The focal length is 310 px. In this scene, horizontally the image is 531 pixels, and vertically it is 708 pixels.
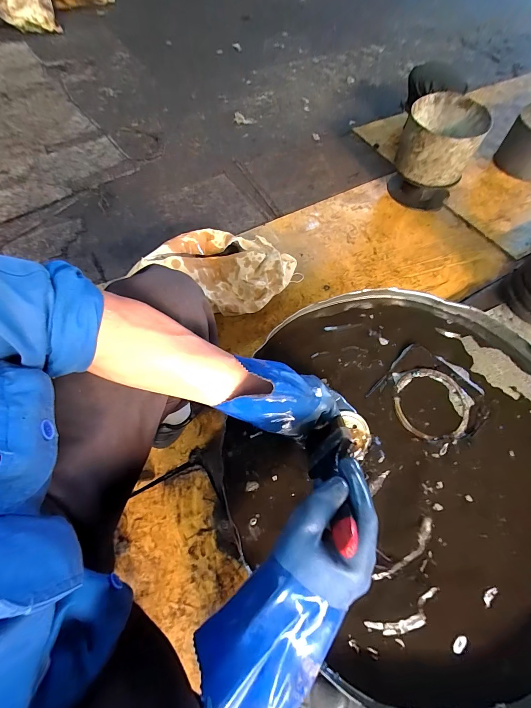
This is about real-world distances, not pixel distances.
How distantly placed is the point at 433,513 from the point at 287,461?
0.213m

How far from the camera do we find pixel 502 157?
1.522m

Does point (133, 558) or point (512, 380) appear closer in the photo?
point (512, 380)

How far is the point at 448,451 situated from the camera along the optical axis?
0.469 m

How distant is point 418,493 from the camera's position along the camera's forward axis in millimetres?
445

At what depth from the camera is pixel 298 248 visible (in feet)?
3.940

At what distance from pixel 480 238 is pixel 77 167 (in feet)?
5.549

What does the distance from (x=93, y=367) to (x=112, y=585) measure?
0.244m

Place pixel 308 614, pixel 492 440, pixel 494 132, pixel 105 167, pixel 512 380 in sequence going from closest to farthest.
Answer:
1. pixel 308 614
2. pixel 492 440
3. pixel 512 380
4. pixel 105 167
5. pixel 494 132

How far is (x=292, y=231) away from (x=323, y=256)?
0.168m

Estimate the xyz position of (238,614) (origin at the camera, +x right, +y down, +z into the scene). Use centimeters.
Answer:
(-2.4, 22.3, 26.6)

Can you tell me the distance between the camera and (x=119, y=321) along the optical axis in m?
0.337

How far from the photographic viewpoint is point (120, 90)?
1494mm

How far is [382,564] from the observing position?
40.5 cm

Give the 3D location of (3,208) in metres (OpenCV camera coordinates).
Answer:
(-1.009, -0.562, 1.197)

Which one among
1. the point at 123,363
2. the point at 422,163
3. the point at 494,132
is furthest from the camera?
the point at 494,132

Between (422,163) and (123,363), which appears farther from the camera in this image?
(422,163)

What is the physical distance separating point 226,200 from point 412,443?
1.187m

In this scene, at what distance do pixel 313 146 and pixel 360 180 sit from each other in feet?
1.038

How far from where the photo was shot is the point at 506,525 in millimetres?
429

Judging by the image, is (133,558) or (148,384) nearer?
(148,384)

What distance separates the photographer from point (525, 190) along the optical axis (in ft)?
4.694

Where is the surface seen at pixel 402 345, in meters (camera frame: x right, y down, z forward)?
(0.245, -0.016, 0.555)
